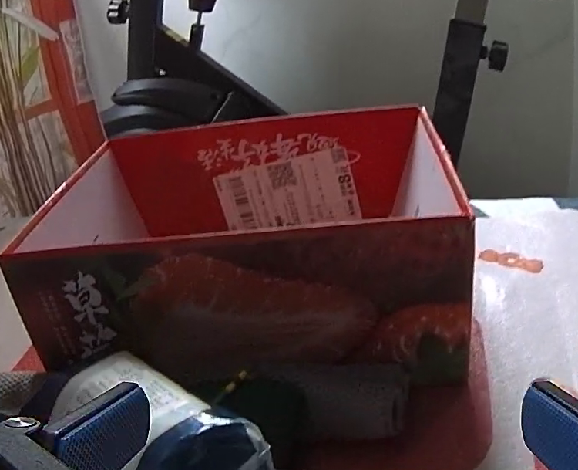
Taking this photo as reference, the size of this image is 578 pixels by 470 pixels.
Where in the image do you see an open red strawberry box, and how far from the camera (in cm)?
[240,291], 34.7 cm

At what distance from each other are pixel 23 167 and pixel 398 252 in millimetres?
692

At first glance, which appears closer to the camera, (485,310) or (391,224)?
(391,224)

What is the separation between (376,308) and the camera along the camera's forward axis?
34.6cm

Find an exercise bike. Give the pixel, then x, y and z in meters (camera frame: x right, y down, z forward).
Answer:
(146,28), at (-0.277, -0.393, 1.029)

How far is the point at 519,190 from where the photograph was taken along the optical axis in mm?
1300

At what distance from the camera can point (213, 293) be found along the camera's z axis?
349 millimetres

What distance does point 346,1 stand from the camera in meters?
1.187

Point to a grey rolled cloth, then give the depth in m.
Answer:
(355,395), 0.331 m

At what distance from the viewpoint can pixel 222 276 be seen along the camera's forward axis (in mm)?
343

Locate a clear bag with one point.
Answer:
(201,468)

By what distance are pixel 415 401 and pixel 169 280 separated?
17.9cm

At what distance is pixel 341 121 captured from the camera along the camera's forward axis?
523 mm

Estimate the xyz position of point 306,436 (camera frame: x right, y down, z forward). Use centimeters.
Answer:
(0.9, 12.2, 33.5)

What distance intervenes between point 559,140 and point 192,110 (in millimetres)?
818

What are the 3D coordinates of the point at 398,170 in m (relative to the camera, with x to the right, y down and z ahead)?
(0.104, -0.061, 0.538)

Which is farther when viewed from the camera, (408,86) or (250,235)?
(408,86)

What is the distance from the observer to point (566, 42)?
1.104 m

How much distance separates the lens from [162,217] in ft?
1.910

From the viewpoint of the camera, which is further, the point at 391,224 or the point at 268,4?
the point at 268,4

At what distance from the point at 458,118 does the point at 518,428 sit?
735 mm
